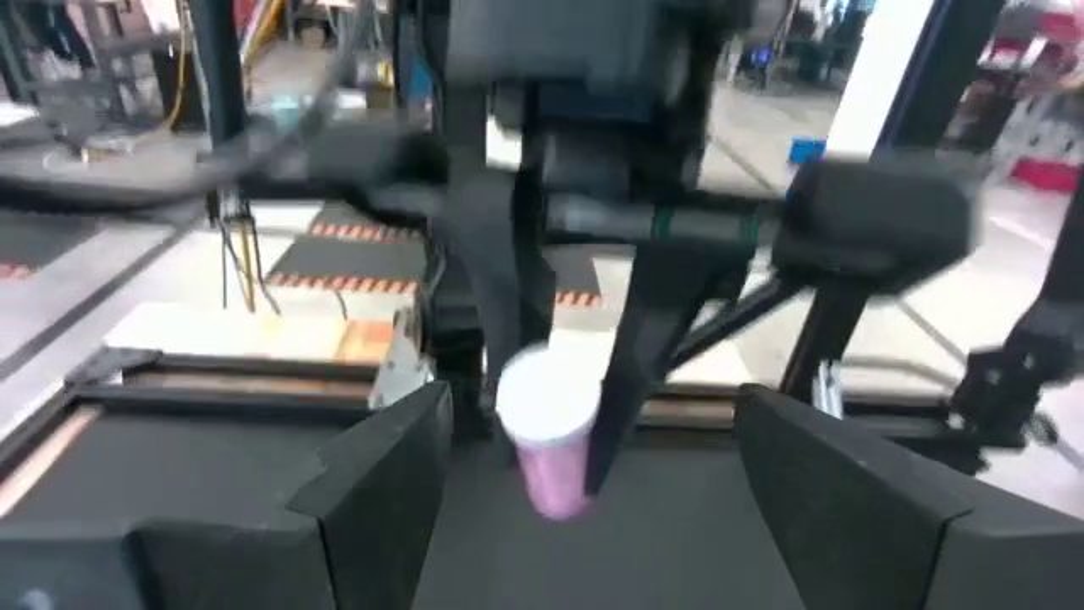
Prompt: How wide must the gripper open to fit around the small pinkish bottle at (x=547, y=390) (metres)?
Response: 0.022

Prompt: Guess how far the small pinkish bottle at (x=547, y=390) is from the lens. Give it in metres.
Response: 0.142

